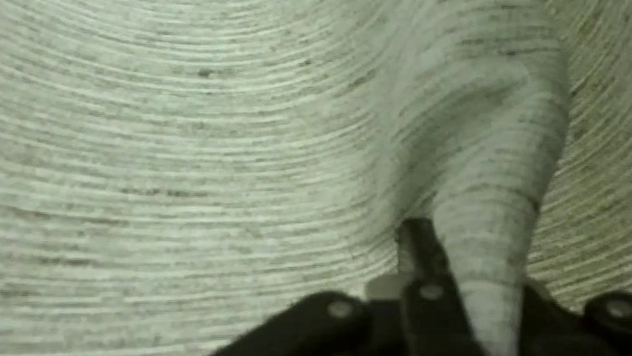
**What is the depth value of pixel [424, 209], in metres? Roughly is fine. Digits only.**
0.17

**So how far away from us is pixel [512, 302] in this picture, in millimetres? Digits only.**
124

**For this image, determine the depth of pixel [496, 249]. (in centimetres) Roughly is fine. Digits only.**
14

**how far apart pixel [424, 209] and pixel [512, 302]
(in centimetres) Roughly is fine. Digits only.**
5

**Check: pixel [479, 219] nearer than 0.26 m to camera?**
yes

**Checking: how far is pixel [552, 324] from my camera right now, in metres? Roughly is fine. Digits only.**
0.12

